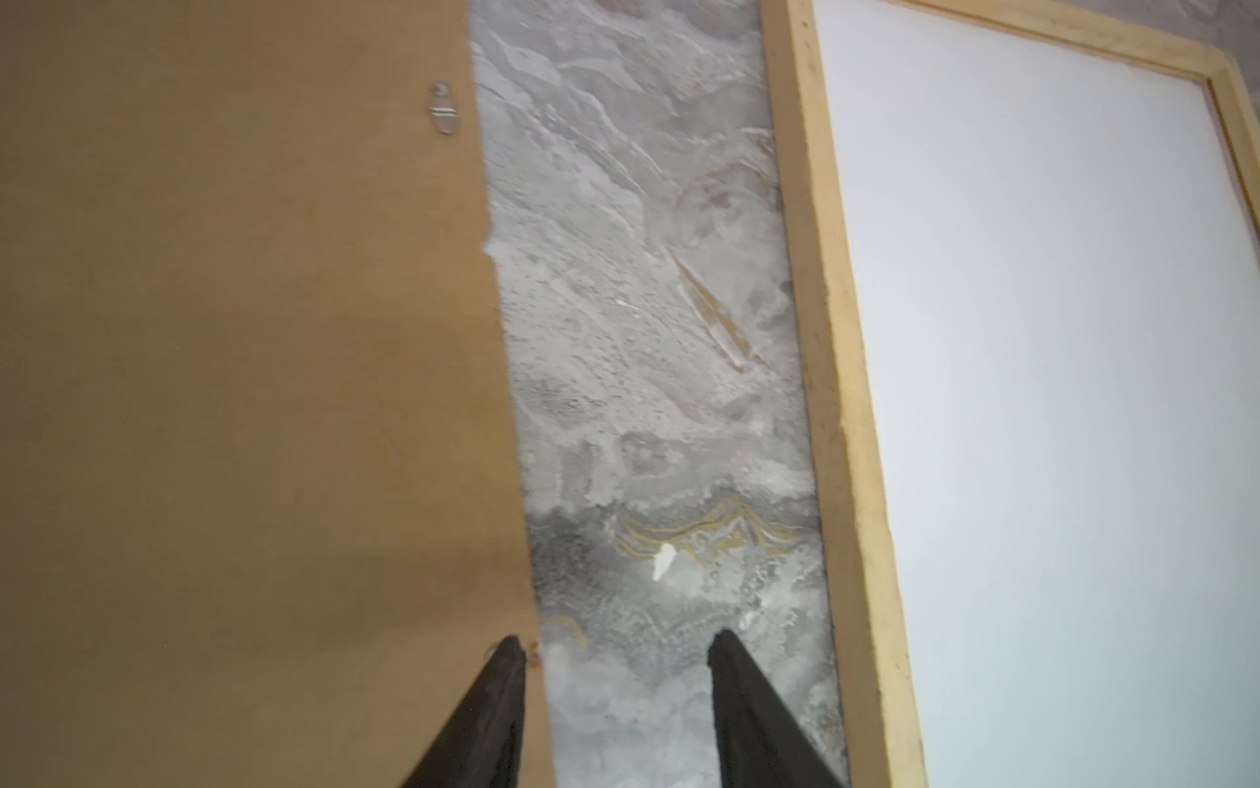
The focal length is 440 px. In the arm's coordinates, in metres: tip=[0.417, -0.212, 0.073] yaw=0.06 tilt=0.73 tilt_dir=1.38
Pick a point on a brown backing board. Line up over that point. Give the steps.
Brown backing board: at (238, 342)
Going straight down, the gripper lands at: (574, 609)
Error right in the image ≈ -0.111 m
Error up in the image ≈ 0.081 m
Image right, in the arm's axes = (cos(yaw), sin(yaw)) = (cos(0.06), sin(0.06)) = (0.998, 0.060)
Image up, in the arm's axes = (-sin(yaw), cos(yaw)) = (-0.060, 0.998)
Move = error right * image right + error up * image up = -0.111 * (0.998, 0.060) + 0.081 * (-0.060, 0.998) = (-0.116, 0.074) m
Goal = tip + move = (0.417, -0.212) + (-0.116, 0.074) = (0.301, -0.138) m
Distance to move = sqrt((-0.116)^2 + 0.074^2) = 0.138 m
Lined up before the move (within 0.02 m)? 0.138 >= 0.02, so no
